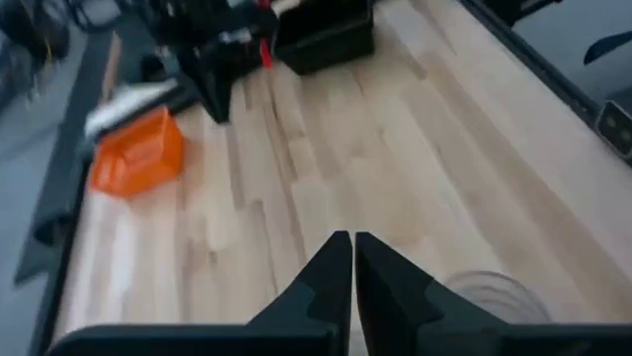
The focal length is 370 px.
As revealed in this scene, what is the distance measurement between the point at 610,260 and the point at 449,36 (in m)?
0.34

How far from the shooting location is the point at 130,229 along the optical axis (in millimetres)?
588

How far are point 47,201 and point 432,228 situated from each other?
9.385ft

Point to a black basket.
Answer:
(322,35)

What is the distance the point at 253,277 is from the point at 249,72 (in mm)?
394

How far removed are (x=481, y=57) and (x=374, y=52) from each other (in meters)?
0.15

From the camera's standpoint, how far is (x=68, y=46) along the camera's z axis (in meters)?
3.91

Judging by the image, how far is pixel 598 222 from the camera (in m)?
0.32

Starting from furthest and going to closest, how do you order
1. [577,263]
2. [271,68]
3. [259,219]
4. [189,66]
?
1. [271,68]
2. [259,219]
3. [189,66]
4. [577,263]

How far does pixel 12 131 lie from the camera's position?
134.87 inches

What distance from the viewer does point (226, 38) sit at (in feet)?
1.27

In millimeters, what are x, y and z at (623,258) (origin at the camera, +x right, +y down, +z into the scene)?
(250, 66, 297)

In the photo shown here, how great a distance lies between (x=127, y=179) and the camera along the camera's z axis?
1.954 ft

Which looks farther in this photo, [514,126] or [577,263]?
[514,126]

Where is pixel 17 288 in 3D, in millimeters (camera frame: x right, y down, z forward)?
(-1711, 634, 2120)

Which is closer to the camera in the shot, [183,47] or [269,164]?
[183,47]

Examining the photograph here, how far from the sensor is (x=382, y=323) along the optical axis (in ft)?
0.25

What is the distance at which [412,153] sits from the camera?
1.435 feet
